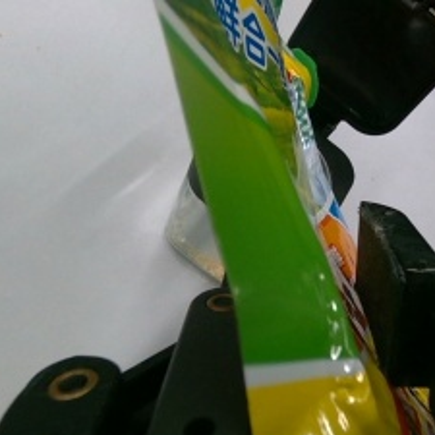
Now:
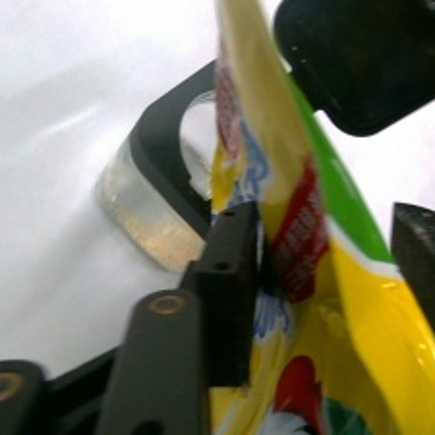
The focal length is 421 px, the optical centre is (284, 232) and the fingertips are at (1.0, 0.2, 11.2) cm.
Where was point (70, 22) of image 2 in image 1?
[121, 106]
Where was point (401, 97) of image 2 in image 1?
[409, 90]
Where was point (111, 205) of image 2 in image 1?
[181, 246]
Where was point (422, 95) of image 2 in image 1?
[428, 83]
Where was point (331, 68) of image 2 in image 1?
[341, 82]
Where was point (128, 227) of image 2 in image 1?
[198, 260]
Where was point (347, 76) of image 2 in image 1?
[356, 85]
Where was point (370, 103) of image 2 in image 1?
[382, 102]
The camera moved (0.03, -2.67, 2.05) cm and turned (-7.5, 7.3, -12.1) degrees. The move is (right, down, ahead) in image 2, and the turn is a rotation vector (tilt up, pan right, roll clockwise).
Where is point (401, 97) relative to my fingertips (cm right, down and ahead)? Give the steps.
Same point in image 1: (409, 90)
Lens distortion: small
Without the rotation = (409, 90) rotated by (7.5, -7.3, 12.1) degrees = (390, 57)
Shift in y = 57 - 97 = -40 px
Pixels from centre = 57 - 232 = -175 px
Depth = (focal length * move down - pixels from centre * move ahead) / shift = (421 * (-2.67) - (-175) * 2.05) / (-40) = (-1124.07 - (-358.75)) / (-40) = -765.32 / (-40) = 19.1 cm
Right of the camera = (x - centre x) * depth / focal length = (401 - 284) * 19.1 / 421 = 5.3 cm
Down from the camera = (y - centre y) * depth / focal length = (97 - 232) * 19.1 / 421 = -6.1 cm
Offset = (right, down, depth) - fingertips = (5.3, -6.1, 19.1) - (1.0, 0.2, 11.2) = (4.3, -6.3, 7.9) cm
Between the fingers? no
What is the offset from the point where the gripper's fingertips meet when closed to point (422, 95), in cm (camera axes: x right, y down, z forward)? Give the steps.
Same point in image 1: (428, 83)
Lens distortion: small
Without the rotation = (428, 83) rotated by (7.5, -7.3, 12.1) degrees = (410, 55)
Shift in y = 55 - 95 = -40 px
Pixels from centre = 55 - 232 = -177 px
Depth = (focal length * move down - pixels from centre * move ahead) / shift = (421 * (-2.67) - (-177) * 2.05) / (-40) = (-1124.07 - (-362.85)) / (-40) = -761.22 / (-40) = 19.0 cm
Right of the camera = (x - centre x) * depth / focal length = (422 - 284) * 19.0 / 421 = 6.2 cm
Down from the camera = (y - centre y) * depth / focal length = (95 - 232) * 19.0 / 421 = -6.2 cm
Offset = (right, down, depth) - fingertips = (6.2, -6.2, 19.0) - (1.0, 0.2, 11.2) = (5.2, -6.4, 7.8) cm
Between the fingers? no
